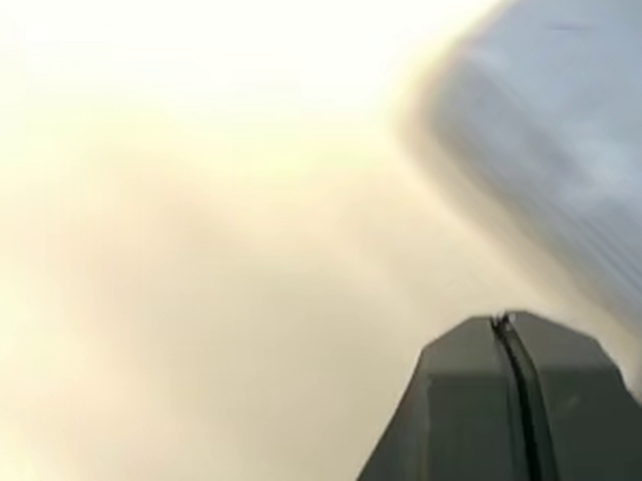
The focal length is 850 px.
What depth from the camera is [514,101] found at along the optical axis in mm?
253

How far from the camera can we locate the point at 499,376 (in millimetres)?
73

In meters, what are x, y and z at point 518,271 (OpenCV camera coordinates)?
(0.060, 0.010, 0.251)

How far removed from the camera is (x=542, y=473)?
0.062 meters

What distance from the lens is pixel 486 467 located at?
0.063 metres

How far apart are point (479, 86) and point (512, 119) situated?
14 millimetres

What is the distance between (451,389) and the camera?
72mm

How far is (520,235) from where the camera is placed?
0.844ft

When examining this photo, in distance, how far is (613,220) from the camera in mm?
250

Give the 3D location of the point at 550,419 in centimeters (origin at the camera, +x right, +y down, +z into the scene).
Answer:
(1.8, 1.5, 6.6)

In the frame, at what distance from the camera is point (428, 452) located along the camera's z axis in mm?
65

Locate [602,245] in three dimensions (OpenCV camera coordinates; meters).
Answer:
(0.087, 0.002, 0.254)

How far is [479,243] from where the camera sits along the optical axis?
253 millimetres
